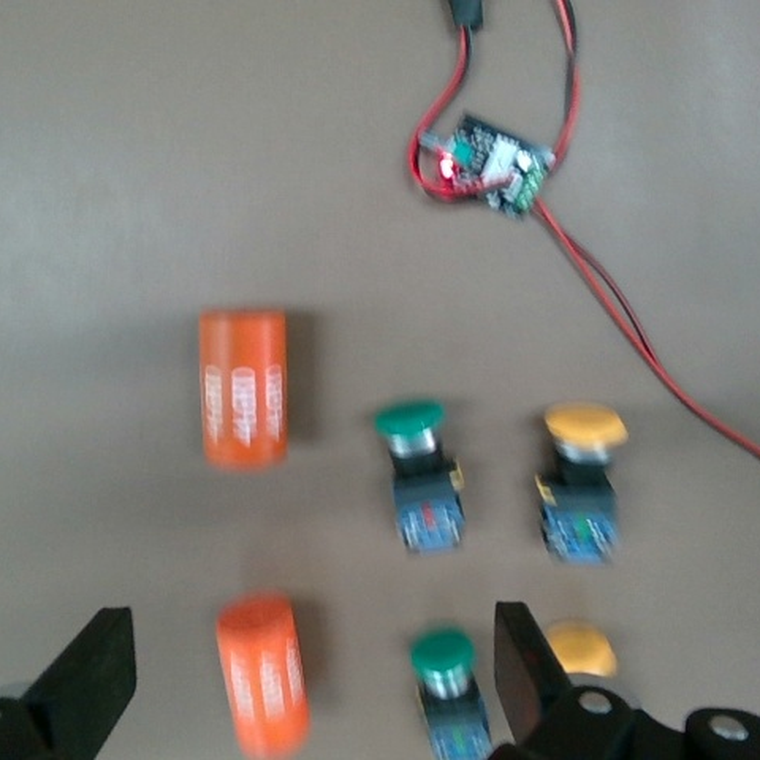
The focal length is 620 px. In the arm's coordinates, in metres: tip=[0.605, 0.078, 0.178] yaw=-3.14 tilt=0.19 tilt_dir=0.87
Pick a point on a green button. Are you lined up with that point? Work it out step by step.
Green button: pixel (412, 418)
Spot straight below the gripper: (376, 430)
Offset right in the image ≈ 0.019 m
Offset up in the image ≈ 0.006 m
Image right, in the arm's axes = (cos(yaw), sin(yaw)) = (cos(-3.14), sin(-3.14)) = (-1.000, -0.002)
Image up, in the arm's axes = (-sin(yaw), cos(yaw)) = (0.002, -1.000)
Move = offset right × image right + offset up × image up = 0.019 × (-1.000, -0.002) + 0.006 × (0.002, -1.000) = (-0.019, -0.006) m
New position = tip + move = (0.605, 0.078) + (-0.019, -0.006) = (0.586, 0.072) m
Length of the move = √((-0.019)² + (-0.006)²) = 0.01992 m
Lined up (within 0.02 m)? 0.01992 < 0.02, so yes
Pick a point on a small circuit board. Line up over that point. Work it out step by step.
Small circuit board: pixel (512, 165)
Spot straight below the gripper: (376, 430)
Offset right in the image ≈ 0.067 m
Offset up in the image ≈ 0.133 m
Image right, in the arm's axes = (cos(yaw), sin(yaw)) = (cos(-3.14), sin(-3.14)) = (-1.000, -0.002)
Image up, in the arm's axes = (-sin(yaw), cos(yaw)) = (0.002, -1.000)
Move = offset right × image right + offset up × image up = 0.067 × (-1.000, -0.002) + 0.133 × (0.002, -1.000) = (-0.067, -0.133) m
New position = tip + move = (0.605, 0.078) + (-0.067, -0.133) = (0.538, -0.055) m
Length of the move = √((-0.067)² + (-0.133)²) = 0.149 m
Lined up before the move (within 0.02 m)? 0.149 ≥ 0.02, so no
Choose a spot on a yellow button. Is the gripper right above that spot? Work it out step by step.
Yellow button: pixel (585, 426)
Spot straight below the gripper: (376, 430)
Offset right in the image ≈ 0.108 m
Offset up in the image ≈ 0.003 m
Image right, in the arm's axes = (cos(yaw), sin(yaw)) = (cos(-3.14), sin(-3.14)) = (-1.000, -0.002)
Image up, in the arm's axes = (-sin(yaw), cos(yaw)) = (0.002, -1.000)
Move = offset right × image right + offset up × image up = 0.108 × (-1.000, -0.002) + 0.003 × (0.002, -1.000) = (-0.108, -0.003) m
New position = tip + move = (0.605, 0.078) + (-0.108, -0.003) = (0.497, 0.075) m
Length of the move = √((-0.108)² + (-0.003)²) = 0.108 m
Lined up (within 0.02 m)? 0.108 ≥ 0.02, so no
